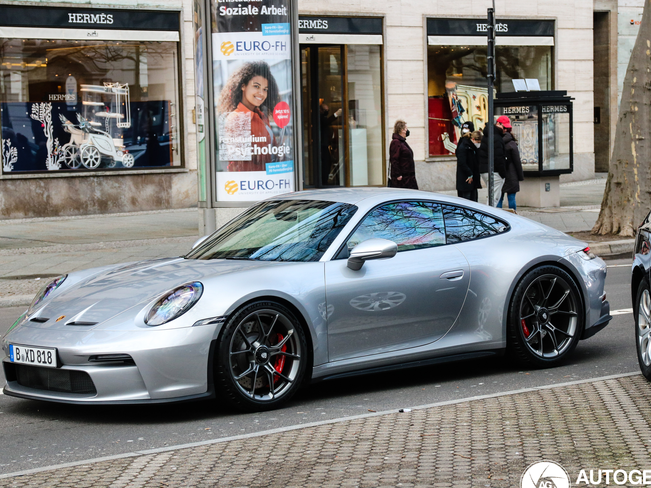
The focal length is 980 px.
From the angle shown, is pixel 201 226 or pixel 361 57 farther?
pixel 361 57

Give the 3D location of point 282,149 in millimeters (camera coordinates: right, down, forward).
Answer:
(-595, -1303, 13472)

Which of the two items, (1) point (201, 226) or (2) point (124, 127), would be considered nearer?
(1) point (201, 226)

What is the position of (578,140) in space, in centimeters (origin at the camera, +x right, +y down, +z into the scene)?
(683, -280, 2645)

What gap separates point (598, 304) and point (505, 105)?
14288 mm

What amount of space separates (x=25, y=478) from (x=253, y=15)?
31.5ft

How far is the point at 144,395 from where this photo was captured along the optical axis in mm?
5485

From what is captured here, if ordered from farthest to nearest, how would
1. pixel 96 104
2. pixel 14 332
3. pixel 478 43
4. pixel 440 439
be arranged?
1. pixel 478 43
2. pixel 96 104
3. pixel 14 332
4. pixel 440 439

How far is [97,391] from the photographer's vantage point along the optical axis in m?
5.49

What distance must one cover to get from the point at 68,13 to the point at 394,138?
26.4 ft

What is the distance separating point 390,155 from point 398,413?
11243mm

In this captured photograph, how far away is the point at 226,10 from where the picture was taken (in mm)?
13155

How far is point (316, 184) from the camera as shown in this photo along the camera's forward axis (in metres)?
23.9

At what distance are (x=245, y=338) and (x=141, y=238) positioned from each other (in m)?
10.8

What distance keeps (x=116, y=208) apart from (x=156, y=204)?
36.0 inches

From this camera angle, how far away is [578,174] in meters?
26.6

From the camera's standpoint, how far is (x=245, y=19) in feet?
43.2

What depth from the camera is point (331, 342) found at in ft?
19.8

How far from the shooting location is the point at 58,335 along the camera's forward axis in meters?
5.63

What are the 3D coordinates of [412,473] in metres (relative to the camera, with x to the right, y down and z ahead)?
(0.39, 1.03, 4.36)

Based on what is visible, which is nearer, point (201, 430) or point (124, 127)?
point (201, 430)

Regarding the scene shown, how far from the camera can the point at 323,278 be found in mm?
6046

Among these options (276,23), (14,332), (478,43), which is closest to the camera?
(14,332)
